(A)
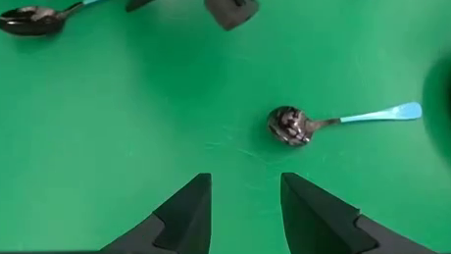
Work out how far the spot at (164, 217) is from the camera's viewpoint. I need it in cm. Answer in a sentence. The spot at (164, 217) sits about 7.0 cm away.
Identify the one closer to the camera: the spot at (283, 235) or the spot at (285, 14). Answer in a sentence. That's the spot at (283, 235).
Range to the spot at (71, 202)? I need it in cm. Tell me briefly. Roughly 25.4 cm from the viewpoint.
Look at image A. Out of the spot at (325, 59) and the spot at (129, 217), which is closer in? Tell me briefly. The spot at (129, 217).
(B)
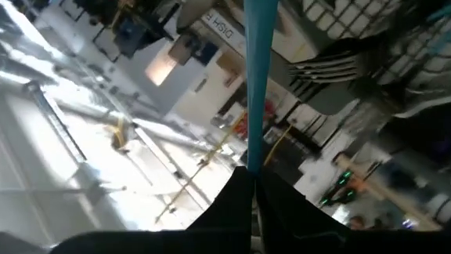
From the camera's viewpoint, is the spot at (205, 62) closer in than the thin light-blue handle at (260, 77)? no
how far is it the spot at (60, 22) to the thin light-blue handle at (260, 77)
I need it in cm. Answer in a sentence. The distance is about 578.6 cm.
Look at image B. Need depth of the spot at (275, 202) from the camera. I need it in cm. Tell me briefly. Depth: 7.4 cm.
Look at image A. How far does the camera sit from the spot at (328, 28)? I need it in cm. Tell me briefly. Roughly 36.9 cm from the viewpoint.
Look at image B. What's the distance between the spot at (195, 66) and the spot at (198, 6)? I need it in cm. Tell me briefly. Approximately 519.5 cm.
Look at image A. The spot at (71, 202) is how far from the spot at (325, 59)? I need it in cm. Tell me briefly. roughly 29.0 cm
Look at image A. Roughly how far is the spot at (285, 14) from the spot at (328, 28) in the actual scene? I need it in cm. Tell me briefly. roughly 5.4 cm
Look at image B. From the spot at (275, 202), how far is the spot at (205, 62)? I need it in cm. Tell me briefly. Around 537.8 cm.
